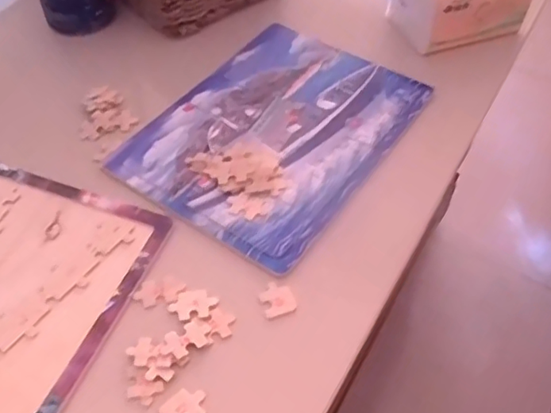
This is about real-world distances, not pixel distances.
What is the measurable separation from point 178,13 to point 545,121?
4.689 ft

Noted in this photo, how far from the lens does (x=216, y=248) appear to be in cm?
50.9

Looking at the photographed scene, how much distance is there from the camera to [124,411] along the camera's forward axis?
1.389 feet

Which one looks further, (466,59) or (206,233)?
(466,59)

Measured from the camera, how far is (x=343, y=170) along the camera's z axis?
56.3cm

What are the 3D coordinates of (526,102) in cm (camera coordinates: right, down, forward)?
(75.0, -30.9, 174.0)

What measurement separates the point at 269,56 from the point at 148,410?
41.7 centimetres

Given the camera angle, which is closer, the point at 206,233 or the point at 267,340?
the point at 267,340

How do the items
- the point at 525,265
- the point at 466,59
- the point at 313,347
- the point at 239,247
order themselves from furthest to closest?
1. the point at 525,265
2. the point at 466,59
3. the point at 239,247
4. the point at 313,347

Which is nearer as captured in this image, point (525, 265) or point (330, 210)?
point (330, 210)

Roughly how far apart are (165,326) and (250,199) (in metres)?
0.141

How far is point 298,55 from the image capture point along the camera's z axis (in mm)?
677

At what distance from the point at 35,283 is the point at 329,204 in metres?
0.265

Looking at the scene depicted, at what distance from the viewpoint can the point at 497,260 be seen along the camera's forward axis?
1.216m

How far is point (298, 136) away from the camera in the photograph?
60.9 cm

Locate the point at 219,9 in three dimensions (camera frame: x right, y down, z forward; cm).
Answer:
(-6.9, -24.4, 72.3)

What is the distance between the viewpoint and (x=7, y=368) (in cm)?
44.2

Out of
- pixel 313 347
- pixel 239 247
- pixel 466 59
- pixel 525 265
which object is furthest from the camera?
pixel 525 265

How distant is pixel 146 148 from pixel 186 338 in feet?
0.702

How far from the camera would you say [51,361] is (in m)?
0.444

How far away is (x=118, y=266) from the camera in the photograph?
49.7 centimetres

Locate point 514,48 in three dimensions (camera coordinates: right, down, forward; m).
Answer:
(0.293, -0.193, 0.713)

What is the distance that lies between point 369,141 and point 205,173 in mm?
168
